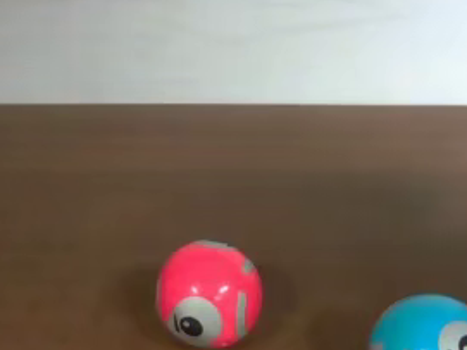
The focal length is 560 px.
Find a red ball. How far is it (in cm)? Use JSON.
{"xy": [211, 283], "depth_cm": 29.1}
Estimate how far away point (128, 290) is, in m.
0.36
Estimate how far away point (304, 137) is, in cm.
54.7
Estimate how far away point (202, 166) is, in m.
0.50
